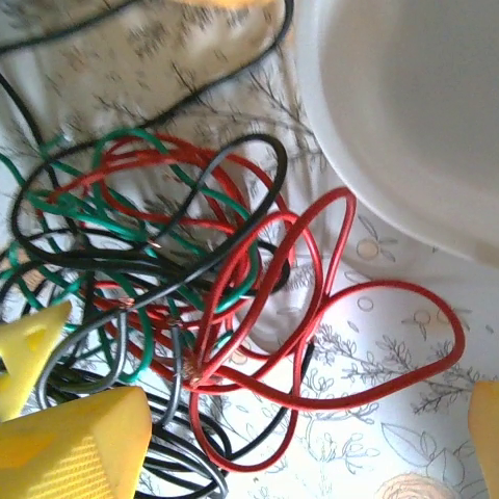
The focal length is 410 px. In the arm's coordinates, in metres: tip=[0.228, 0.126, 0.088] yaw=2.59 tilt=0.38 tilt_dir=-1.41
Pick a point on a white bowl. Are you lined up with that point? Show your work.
White bowl: at (475, 119)
Where the gripper would land: (355, 307)
Offset right in the image ~ 0.043 m
Offset up in the image ~ 0.073 m
Image right, in the arm's axes = (cos(yaw), sin(yaw)) = (cos(2.59), sin(2.59)) = (-0.852, 0.524)
Image up, in the arm's axes = (-sin(yaw), cos(yaw)) = (-0.524, -0.852)
Move = offset right * image right + offset up * image up = 0.043 * (-0.852, 0.524) + 0.073 * (-0.524, -0.852) = (-0.075, -0.040) m
New position = tip + move = (0.228, 0.126) + (-0.075, -0.040) = (0.153, 0.086) m
Length of the move = sqrt((-0.075)**2 + (-0.040)**2) = 0.085 m
Lined up (within 0.02 m)? 0.085 >= 0.02, so no
